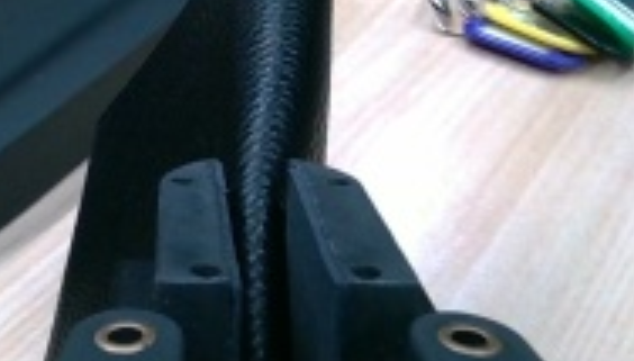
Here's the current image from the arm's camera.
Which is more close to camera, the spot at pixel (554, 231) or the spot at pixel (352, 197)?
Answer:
the spot at pixel (352, 197)
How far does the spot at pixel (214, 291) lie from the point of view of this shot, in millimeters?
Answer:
77 mm
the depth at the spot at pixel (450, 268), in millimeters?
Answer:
224 mm
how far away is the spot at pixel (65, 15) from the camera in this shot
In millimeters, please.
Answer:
345 mm
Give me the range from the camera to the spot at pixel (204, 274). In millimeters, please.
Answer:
80 mm
